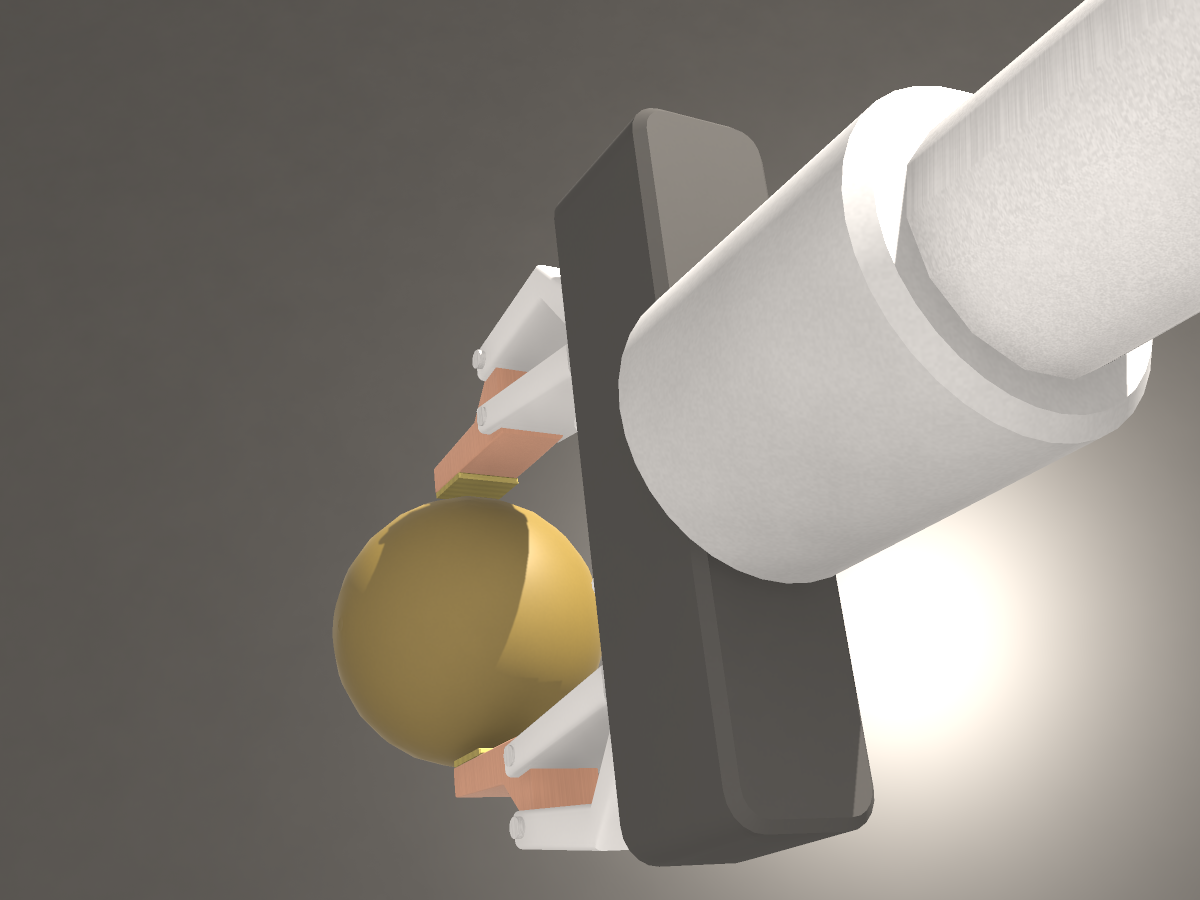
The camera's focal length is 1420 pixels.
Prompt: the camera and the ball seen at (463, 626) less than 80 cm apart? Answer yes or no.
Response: Yes.

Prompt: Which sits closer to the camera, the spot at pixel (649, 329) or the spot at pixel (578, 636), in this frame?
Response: The spot at pixel (649, 329).

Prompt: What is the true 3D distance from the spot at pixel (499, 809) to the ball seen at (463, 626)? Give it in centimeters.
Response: 113.5 cm.

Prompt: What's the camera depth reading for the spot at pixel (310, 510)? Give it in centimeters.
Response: 158.5 cm.

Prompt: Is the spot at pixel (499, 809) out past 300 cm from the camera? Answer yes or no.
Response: No.

